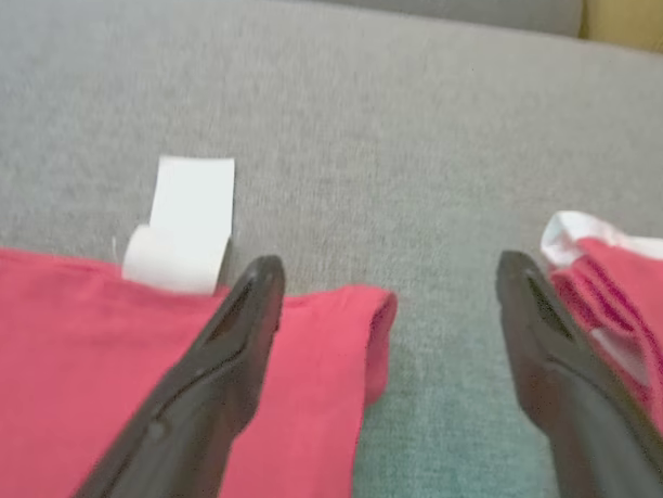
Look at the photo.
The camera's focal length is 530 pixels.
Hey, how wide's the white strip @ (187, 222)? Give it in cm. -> 2.7
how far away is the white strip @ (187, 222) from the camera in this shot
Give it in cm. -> 16.7
